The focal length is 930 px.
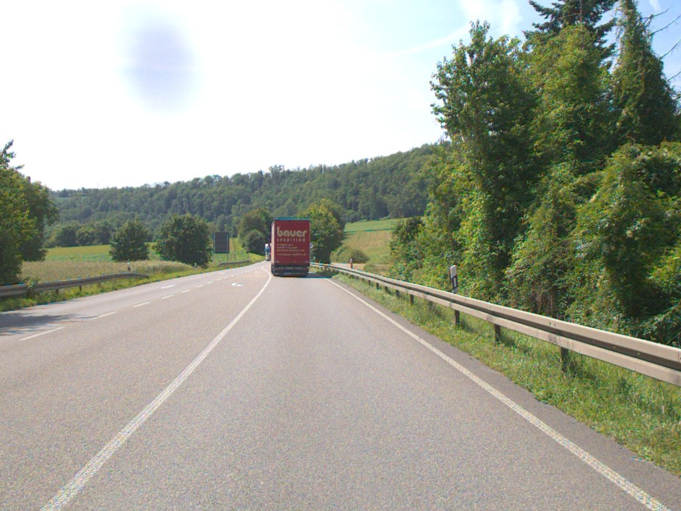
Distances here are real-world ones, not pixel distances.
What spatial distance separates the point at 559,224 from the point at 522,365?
592 inches

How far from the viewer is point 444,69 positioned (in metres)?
30.6

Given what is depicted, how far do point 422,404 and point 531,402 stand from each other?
119cm

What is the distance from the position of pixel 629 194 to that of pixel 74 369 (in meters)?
13.9

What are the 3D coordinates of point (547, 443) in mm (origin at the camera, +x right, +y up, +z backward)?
(1733, -1495, -7812)

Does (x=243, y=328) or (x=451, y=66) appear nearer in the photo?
(x=243, y=328)

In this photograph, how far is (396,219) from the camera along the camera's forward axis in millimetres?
62834

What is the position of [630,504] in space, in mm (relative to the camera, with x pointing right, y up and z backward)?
(1809, -1479, -5839)

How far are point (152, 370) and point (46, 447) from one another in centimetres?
497

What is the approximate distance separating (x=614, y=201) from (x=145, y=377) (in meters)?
13.5

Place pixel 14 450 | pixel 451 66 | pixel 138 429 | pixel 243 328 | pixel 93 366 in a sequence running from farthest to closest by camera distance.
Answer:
pixel 451 66 > pixel 243 328 > pixel 93 366 > pixel 138 429 > pixel 14 450

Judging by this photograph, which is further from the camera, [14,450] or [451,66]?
[451,66]

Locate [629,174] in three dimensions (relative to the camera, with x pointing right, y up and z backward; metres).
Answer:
(6.63, 1.77, -21.49)

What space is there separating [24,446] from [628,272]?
17.0m

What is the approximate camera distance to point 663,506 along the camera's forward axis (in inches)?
230

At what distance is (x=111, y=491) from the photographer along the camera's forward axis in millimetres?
6126

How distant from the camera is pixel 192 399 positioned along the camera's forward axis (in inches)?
392

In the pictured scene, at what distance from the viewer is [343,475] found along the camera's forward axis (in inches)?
260

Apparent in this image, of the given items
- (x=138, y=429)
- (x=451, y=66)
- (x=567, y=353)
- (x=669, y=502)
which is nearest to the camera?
(x=669, y=502)

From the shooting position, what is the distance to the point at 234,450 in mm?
7497

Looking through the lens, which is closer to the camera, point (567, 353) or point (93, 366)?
point (567, 353)

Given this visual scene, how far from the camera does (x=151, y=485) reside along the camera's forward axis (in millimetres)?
6318

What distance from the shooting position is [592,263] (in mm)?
24829
